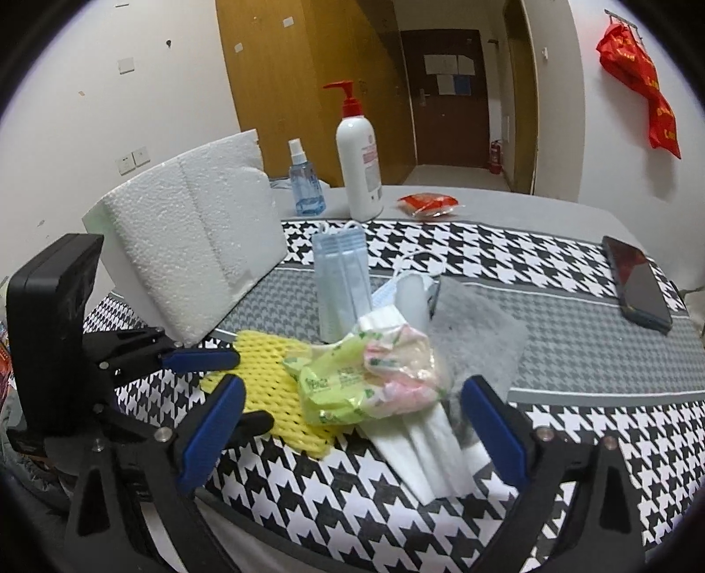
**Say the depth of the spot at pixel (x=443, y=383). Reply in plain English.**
Close to 11.2cm.

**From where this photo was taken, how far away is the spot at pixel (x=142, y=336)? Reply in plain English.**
It's 15.6cm away.

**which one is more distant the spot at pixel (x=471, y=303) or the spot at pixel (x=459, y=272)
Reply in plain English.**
The spot at pixel (x=459, y=272) is the farther one.

